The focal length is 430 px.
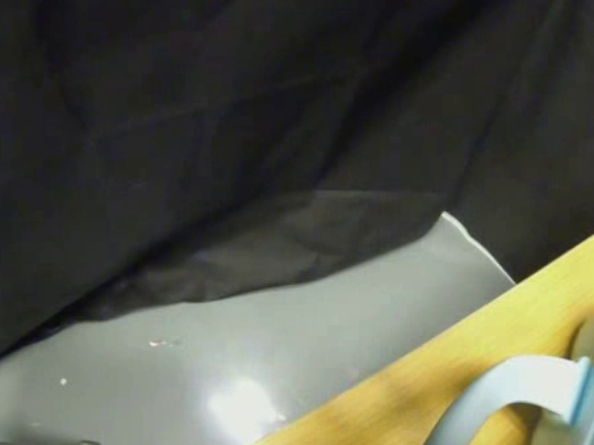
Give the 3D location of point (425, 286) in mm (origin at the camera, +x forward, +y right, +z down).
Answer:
(929, 295, 168)

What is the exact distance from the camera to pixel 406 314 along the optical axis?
0.893m

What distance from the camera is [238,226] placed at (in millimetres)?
712

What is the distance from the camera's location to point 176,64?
37.3cm

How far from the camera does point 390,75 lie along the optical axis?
21.70 inches

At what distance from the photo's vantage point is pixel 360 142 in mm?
650

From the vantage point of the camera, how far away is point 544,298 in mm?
202

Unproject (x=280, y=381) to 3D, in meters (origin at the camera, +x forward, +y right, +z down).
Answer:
(0.808, -0.047, 0.362)

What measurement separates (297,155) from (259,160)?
0.059m

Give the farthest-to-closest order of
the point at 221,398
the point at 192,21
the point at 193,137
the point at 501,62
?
the point at 221,398 → the point at 501,62 → the point at 193,137 → the point at 192,21

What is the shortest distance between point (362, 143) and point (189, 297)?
1.524 ft

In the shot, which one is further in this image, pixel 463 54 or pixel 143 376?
pixel 143 376

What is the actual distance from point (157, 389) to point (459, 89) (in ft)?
2.805

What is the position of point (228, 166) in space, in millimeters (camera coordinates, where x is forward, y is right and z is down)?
(547, -93, -85)

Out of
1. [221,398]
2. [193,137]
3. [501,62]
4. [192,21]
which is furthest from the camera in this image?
[221,398]

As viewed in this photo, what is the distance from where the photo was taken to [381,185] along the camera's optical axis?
0.742 m

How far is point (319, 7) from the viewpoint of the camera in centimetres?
38.3

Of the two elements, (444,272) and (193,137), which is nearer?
(193,137)

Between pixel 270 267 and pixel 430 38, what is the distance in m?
0.537

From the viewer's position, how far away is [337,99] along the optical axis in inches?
20.85

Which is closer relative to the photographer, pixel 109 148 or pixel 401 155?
pixel 109 148

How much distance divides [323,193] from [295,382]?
1.430ft
